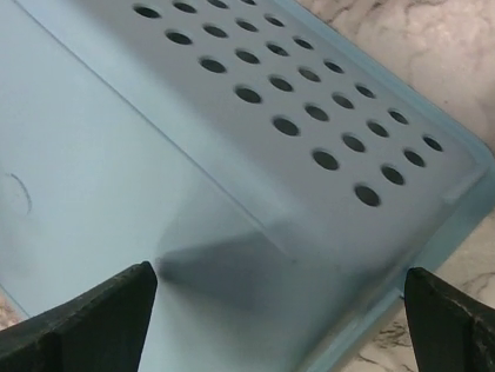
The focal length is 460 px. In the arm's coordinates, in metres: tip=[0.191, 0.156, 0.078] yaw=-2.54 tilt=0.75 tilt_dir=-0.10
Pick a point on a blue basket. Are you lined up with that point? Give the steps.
Blue basket: pixel (131, 101)
Spot straight below the gripper: (277, 280)
Gap right in the picture ≈ -0.034 m
Gap up in the picture ≈ 0.057 m
Picture right, in the arm's axes = (cos(yaw), sin(yaw)) = (cos(-2.54), sin(-2.54)) = (-0.824, -0.566)
Picture up, in the arm's axes = (-sin(yaw), cos(yaw)) = (0.566, -0.824)
Move = gap right * picture right + gap up * picture up = -0.034 * (-0.824, -0.566) + 0.057 * (0.566, -0.824) = (0.060, -0.028) m
Goal = tip + move = (0.191, 0.156) + (0.060, -0.028) = (0.251, 0.128) m
Distance to move = sqrt(0.060^2 + (-0.028)^2) = 0.066 m
Lined up (within 0.02 m)? 0.066 >= 0.02, so no
